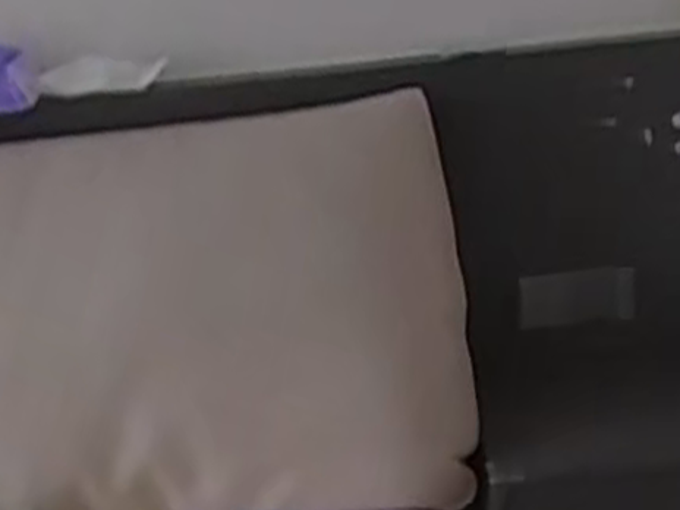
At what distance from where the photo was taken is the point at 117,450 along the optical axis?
154.6cm

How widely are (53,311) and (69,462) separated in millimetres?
235

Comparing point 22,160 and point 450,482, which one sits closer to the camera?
point 22,160

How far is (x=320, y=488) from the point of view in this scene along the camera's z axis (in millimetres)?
1585

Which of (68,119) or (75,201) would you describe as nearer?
(75,201)

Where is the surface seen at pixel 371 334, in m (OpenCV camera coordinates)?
(0.041, 0.104, 1.474)

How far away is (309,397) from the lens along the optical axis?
149.1 cm

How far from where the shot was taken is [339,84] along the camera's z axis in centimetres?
153.5

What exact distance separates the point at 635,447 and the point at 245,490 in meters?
0.540

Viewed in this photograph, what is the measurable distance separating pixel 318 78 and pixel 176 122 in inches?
7.88

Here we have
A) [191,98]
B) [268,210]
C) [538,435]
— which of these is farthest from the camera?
[538,435]

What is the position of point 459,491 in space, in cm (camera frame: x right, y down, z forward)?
(16.7, 33.2, 158.8)

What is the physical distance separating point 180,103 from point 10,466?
54.7cm

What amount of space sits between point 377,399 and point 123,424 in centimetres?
34.3

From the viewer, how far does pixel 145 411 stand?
1513 millimetres

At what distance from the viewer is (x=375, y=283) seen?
1468 mm

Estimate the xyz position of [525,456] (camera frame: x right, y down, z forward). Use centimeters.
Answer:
(24.9, 27.1, 152.5)

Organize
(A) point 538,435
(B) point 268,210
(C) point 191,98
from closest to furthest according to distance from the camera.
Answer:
(B) point 268,210
(C) point 191,98
(A) point 538,435

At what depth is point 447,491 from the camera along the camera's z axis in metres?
1.584

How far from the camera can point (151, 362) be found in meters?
1.468

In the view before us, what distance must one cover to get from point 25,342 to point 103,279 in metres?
0.152

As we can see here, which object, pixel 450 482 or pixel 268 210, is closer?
pixel 268 210

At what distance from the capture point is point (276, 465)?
5.099 feet
